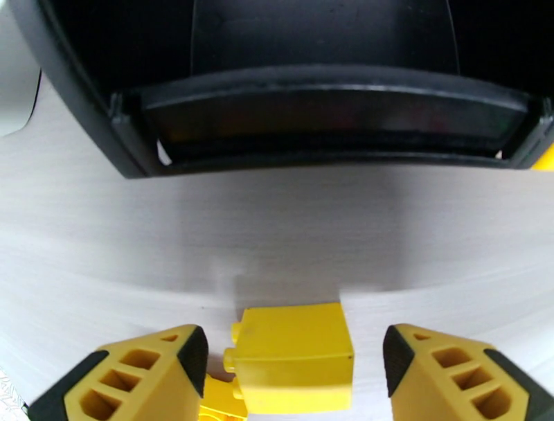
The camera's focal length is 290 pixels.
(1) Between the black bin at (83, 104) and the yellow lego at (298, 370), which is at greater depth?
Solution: The yellow lego, it's more distant.
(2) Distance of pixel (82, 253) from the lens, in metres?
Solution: Roughly 0.10 metres.
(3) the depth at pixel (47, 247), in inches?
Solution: 4 inches or so.
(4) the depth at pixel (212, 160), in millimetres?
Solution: Estimated at 62 millimetres.
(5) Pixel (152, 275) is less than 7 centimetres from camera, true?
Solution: No.
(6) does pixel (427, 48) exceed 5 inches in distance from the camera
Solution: No.
